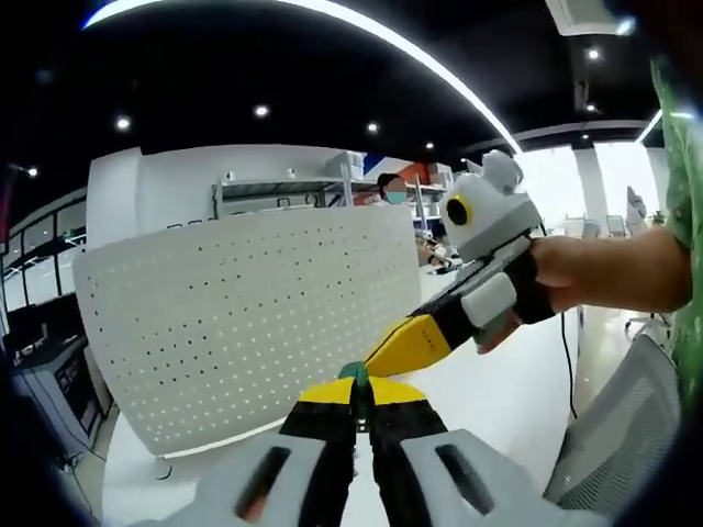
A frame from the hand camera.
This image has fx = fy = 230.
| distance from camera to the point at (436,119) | 3271 mm |
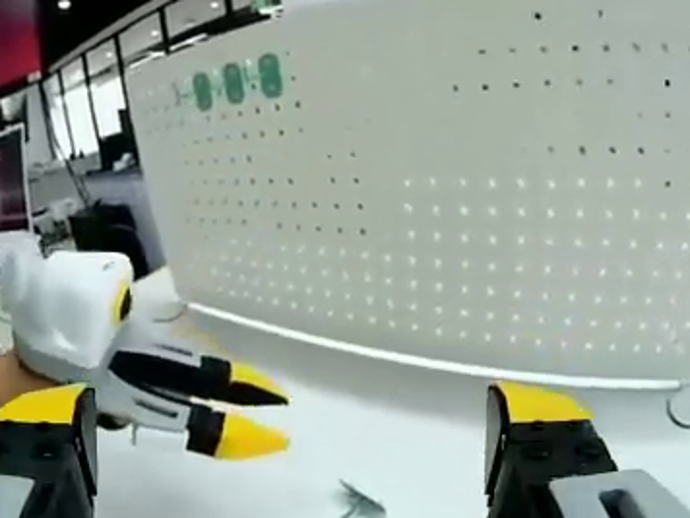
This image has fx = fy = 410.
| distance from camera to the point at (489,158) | 313 mm |
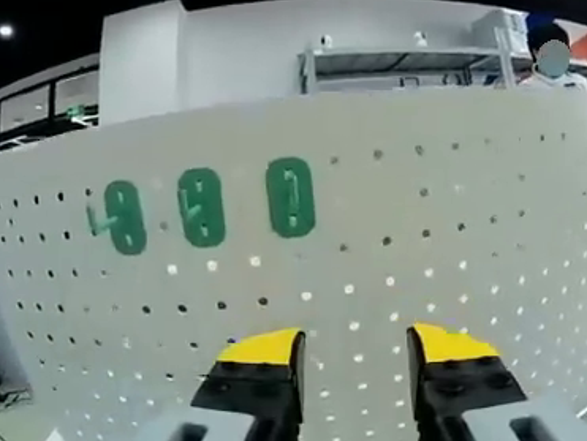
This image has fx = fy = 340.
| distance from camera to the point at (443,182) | 188 mm |
